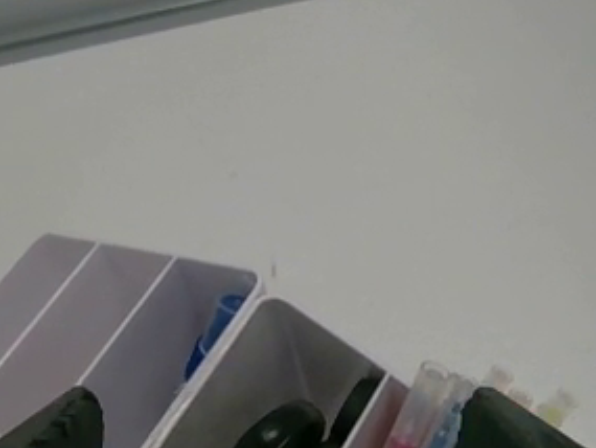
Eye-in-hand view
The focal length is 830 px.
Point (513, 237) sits 44.4 cm from the camera.
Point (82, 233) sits 48.1 cm from the camera.
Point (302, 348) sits 29.8 cm from the camera.
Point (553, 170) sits 46.7 cm from the camera.
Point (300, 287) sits 44.0 cm from the camera.
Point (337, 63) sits 53.7 cm from the camera.
